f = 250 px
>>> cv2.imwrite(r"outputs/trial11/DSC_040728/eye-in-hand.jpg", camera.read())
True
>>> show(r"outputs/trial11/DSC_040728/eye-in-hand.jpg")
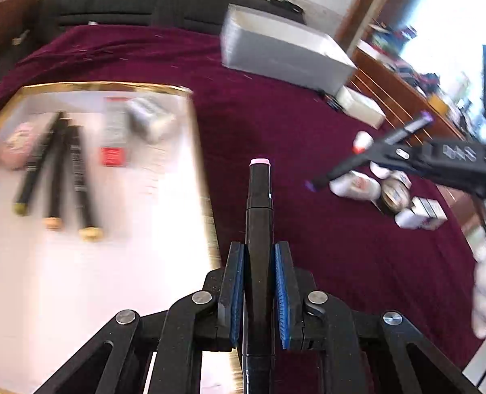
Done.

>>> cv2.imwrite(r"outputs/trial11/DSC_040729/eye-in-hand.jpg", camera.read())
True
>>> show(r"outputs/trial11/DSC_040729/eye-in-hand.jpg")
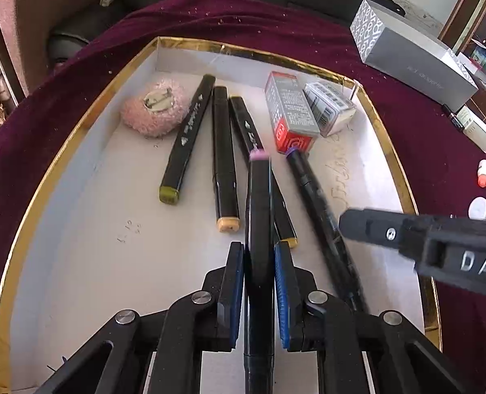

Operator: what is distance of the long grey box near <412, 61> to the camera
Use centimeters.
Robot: About 33.6 cm
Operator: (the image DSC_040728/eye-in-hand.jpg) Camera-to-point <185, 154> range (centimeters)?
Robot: About 22.5 cm
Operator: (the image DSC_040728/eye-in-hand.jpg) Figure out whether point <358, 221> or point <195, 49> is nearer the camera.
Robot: Point <358, 221>
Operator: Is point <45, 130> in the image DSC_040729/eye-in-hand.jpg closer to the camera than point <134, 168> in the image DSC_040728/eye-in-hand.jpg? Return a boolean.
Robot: True
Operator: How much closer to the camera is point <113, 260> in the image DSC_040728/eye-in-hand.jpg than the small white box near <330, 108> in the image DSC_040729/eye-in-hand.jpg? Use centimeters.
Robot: 3.6 cm
